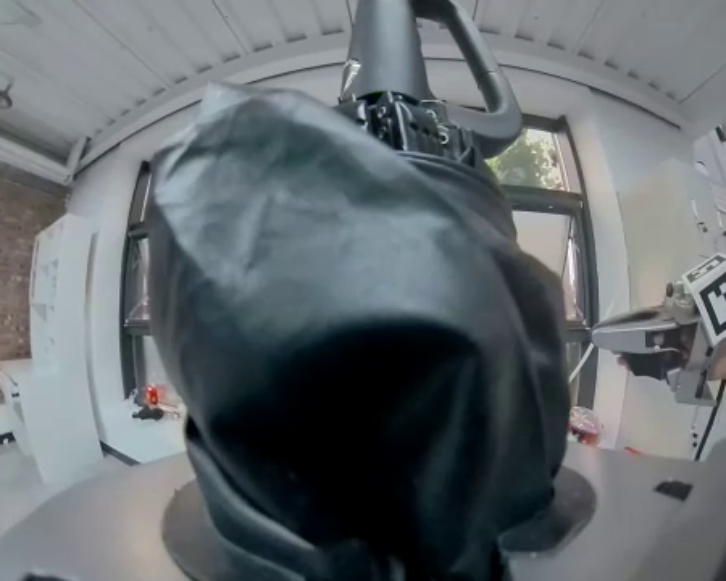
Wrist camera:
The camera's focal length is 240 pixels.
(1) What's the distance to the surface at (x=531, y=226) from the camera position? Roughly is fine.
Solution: Approximately 1.3 meters.
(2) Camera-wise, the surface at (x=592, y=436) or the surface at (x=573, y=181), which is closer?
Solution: The surface at (x=592, y=436).
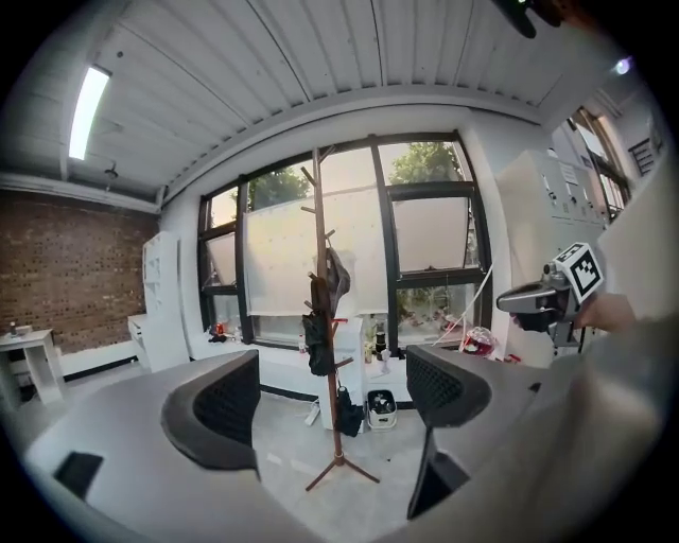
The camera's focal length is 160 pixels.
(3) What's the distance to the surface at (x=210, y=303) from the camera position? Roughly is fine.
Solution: Approximately 2.1 meters.
